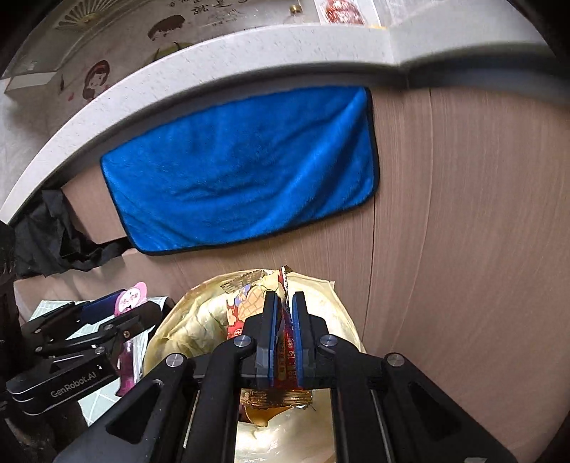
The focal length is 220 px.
[INFO] depth to the pink wrapper seen at 133,299: 13.8cm
[INFO] the surface at 128,120 camera range: 18.7cm
[INFO] the surface at 219,125 range from camera: 20.8cm
